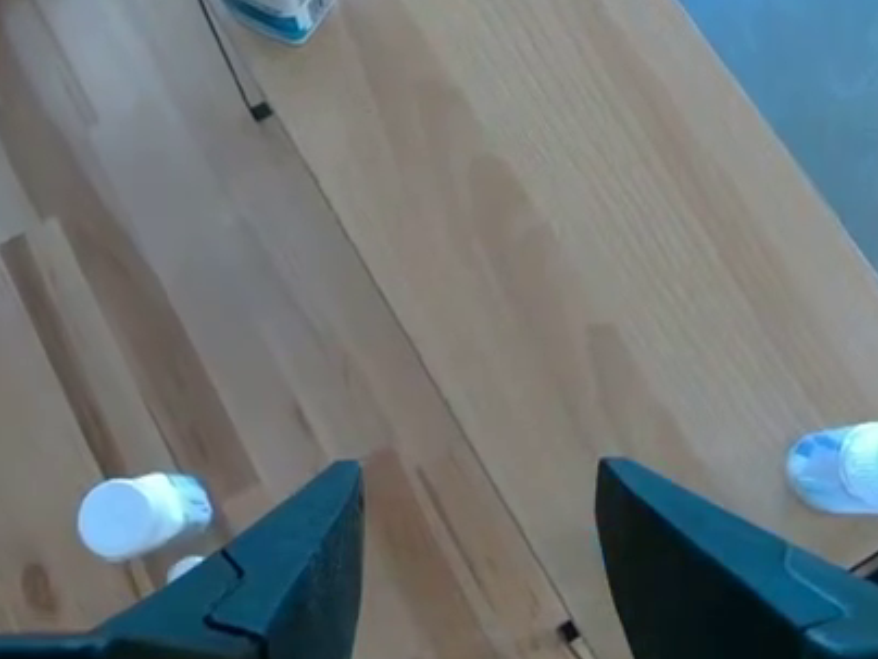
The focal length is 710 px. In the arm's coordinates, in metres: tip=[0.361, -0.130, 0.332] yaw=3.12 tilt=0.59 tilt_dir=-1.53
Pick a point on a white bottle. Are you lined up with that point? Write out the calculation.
White bottle: pixel (872, 466)
Where the gripper would land: (461, 521)
Gap right in the picture ≈ 0.143 m
Gap up in the picture ≈ 0.016 m
Picture right, in the arm's axes = (cos(yaw), sin(yaw)) = (cos(3.12), sin(3.12)) = (-1.000, 0.022)
Picture up, in the arm's axes = (-sin(yaw), cos(yaw)) = (-0.022, -1.000)
Move = gap right × picture right + gap up × picture up = 0.143 × (-1.000, 0.022) + 0.016 × (-0.022, -1.000) = (-0.143, -0.013) m
Target = tip + move = (0.361, -0.130) + (-0.143, -0.013) = (0.218, -0.143) m
Distance to move = √((-0.143)² + (-0.013)²) = 0.144 m
Lined up (within 0.02 m)? 0.144 ≥ 0.02, so no
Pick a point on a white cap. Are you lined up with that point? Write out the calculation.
White cap: pixel (142, 510)
Where the gripper would land: (461, 521)
Gap right in the picture ≈ -0.164 m
Gap up in the picture ≈ 0.003 m
Picture right, in the arm's axes = (cos(yaw), sin(yaw)) = (cos(3.12), sin(3.12)) = (-1.000, 0.022)
Picture up, in the arm's axes = (-sin(yaw), cos(yaw)) = (-0.022, -1.000)
Move = gap right × picture right + gap up × picture up = -0.164 × (-1.000, 0.022) + 0.003 × (-0.022, -1.000) = (0.164, -0.007) m
Target = tip + move = (0.361, -0.130) + (0.164, -0.007) = (0.525, -0.137) m
Distance to move = √(0.164² + (-0.007)²) = 0.164 m
Lined up (within 0.02 m)? 0.164 ≥ 0.02, so no
